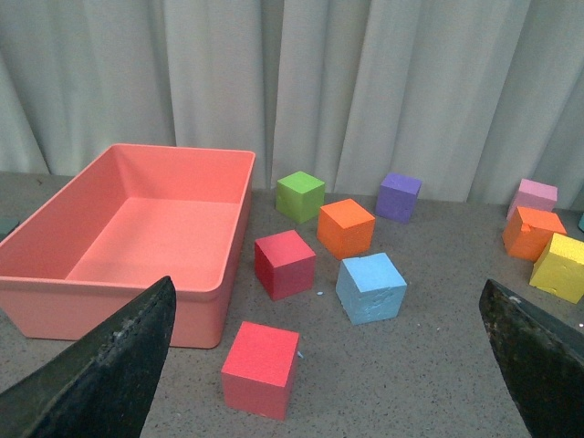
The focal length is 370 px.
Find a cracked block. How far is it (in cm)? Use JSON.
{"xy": [371, 286], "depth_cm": 42.4}
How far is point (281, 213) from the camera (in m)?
0.660
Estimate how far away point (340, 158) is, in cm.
68.3
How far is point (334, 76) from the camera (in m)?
0.622
